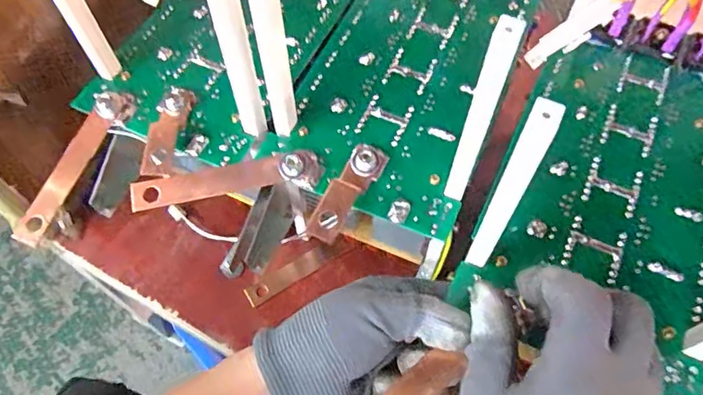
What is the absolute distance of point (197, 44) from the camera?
1.253ft

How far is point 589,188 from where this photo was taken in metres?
0.32

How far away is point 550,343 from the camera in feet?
0.73

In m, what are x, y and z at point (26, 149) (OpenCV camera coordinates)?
(-0.254, -0.037, 0.406)

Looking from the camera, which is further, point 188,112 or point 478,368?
point 188,112

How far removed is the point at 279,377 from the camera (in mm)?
259

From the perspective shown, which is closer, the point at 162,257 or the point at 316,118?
the point at 316,118

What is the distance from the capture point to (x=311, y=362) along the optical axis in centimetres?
26.0

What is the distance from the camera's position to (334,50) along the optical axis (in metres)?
0.38

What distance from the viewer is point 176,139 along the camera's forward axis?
1.104ft

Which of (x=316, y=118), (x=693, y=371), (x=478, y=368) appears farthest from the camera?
(x=316, y=118)

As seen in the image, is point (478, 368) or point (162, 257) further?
point (162, 257)

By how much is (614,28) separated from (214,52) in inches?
11.30

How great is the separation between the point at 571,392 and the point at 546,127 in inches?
4.17

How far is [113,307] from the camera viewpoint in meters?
0.94

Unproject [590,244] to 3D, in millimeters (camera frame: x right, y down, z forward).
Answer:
(136, 27, 302)

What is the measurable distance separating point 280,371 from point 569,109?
0.25 meters

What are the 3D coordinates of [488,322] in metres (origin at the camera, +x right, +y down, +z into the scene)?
(0.065, 0.059, 0.251)

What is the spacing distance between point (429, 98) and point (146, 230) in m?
0.30

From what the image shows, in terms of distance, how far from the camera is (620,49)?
37.1 centimetres

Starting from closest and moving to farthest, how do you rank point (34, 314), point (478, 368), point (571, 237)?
1. point (478, 368)
2. point (571, 237)
3. point (34, 314)

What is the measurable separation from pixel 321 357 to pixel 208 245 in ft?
0.81

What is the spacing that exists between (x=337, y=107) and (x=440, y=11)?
0.394ft
